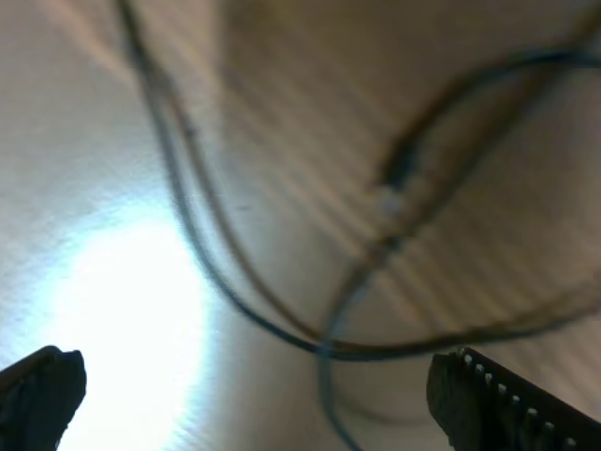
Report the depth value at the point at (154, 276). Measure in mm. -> Roughly 194 mm from the viewpoint.
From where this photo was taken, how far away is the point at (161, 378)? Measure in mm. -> The camera is 209 mm from the point at (161, 378).
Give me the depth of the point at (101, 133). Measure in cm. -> 17.3 cm from the camera.
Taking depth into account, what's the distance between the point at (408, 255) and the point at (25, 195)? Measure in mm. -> Roughly 176 mm in a straight line.
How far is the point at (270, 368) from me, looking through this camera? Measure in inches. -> Roughly 8.5 in from the viewpoint.
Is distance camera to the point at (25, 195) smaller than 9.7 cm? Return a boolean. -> false
